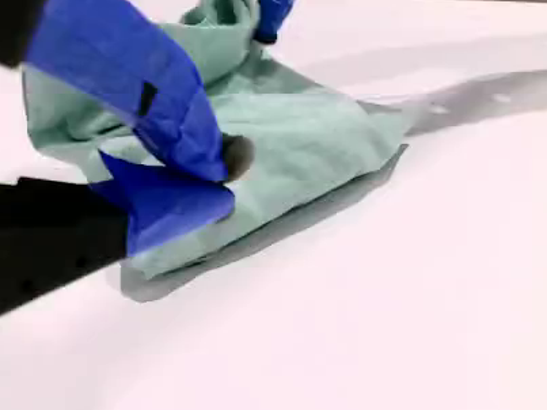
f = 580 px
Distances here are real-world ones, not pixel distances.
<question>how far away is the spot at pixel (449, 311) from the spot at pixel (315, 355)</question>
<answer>4.3 cm</answer>
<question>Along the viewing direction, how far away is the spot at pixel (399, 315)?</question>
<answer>17.2 cm</answer>
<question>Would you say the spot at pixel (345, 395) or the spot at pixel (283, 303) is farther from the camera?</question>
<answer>the spot at pixel (283, 303)</answer>
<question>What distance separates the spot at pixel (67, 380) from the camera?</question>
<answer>16.1 cm</answer>
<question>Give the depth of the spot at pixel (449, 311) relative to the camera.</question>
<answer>17.2 cm</answer>
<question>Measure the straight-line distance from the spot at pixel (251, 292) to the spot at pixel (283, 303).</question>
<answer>1.2 cm</answer>
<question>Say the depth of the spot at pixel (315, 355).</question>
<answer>16.1 cm</answer>
